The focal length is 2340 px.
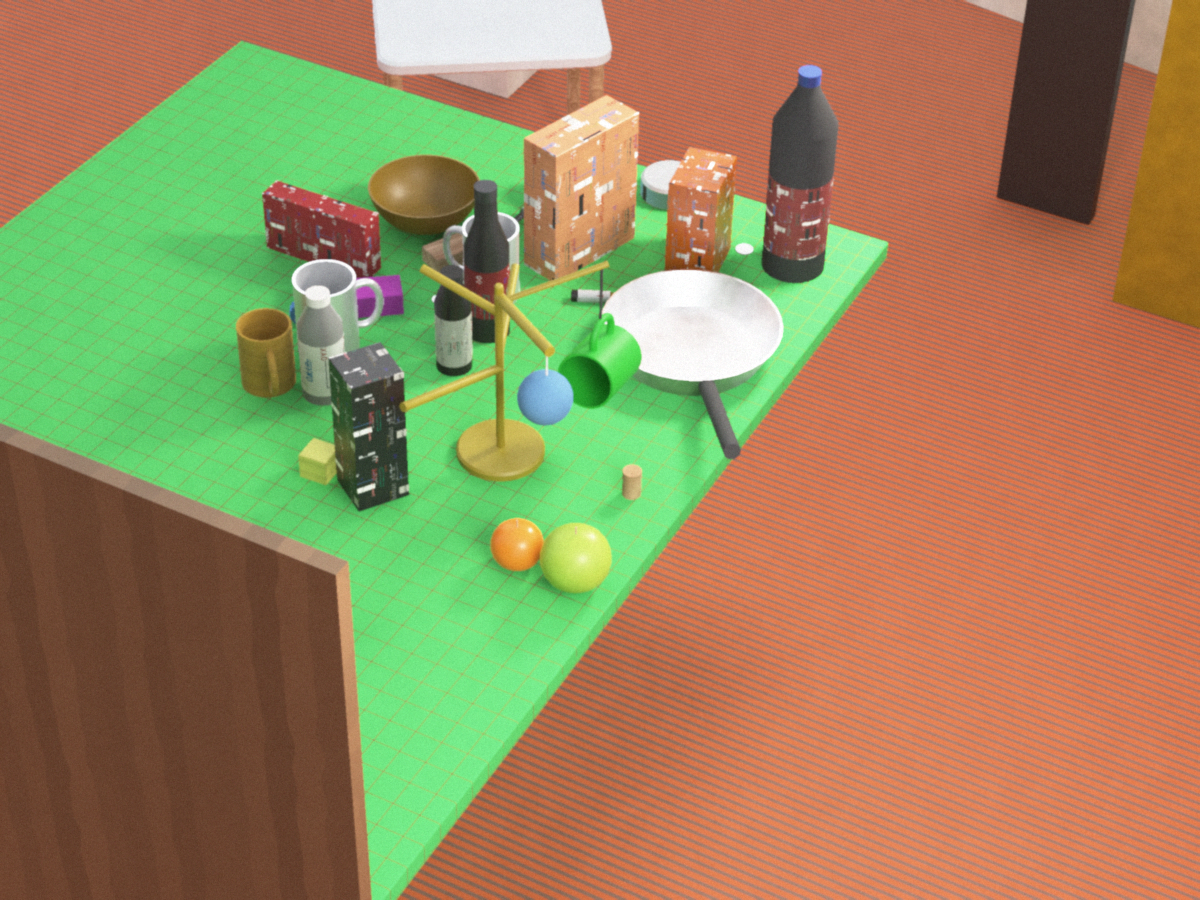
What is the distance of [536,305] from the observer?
318.2 cm

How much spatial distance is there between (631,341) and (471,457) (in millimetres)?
247

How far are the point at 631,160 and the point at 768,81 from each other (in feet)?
6.707

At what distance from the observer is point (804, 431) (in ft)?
14.009

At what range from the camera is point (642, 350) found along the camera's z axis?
3.105m

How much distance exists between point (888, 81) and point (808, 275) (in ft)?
6.822

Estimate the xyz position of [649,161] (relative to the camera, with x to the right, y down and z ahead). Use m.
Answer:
(0.104, -0.607, 4.934)

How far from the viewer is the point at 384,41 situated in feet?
14.425

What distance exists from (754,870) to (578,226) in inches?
39.82

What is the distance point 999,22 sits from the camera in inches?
212.58

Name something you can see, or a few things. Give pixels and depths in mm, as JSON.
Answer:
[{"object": "bottle", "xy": [485, 258], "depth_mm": 3027}]

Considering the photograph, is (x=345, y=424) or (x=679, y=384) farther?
(x=679, y=384)

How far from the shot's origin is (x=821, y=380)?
14.383 ft

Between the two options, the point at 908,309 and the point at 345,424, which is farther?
the point at 908,309

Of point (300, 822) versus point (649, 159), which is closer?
point (300, 822)

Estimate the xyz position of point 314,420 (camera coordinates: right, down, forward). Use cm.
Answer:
(-36.4, -3.8, 298.9)

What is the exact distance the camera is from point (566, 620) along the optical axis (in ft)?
8.931

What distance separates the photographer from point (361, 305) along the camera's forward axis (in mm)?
3139
